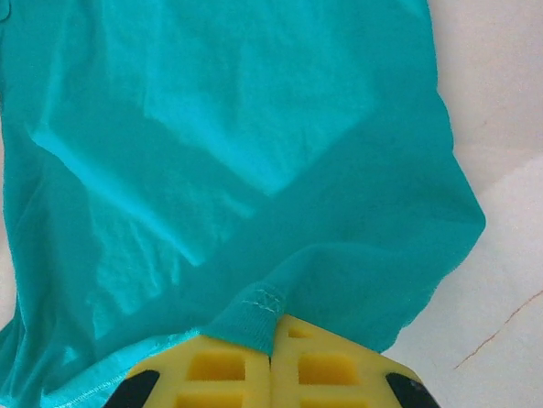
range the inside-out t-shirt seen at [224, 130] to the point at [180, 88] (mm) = 54
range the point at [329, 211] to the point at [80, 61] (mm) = 266
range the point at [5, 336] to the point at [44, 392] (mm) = 69
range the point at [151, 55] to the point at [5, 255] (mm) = 244
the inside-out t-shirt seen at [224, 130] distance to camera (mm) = 258
